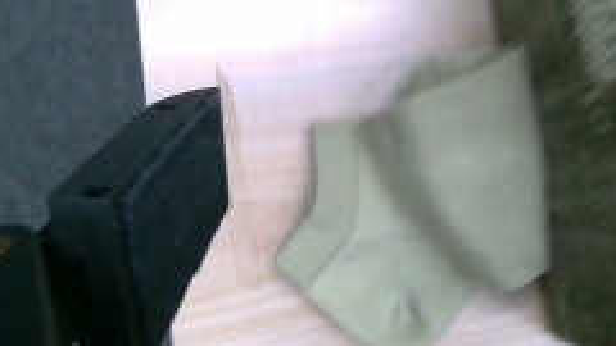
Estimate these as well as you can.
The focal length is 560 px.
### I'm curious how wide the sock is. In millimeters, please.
113 mm

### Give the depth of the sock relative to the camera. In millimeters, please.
208 mm

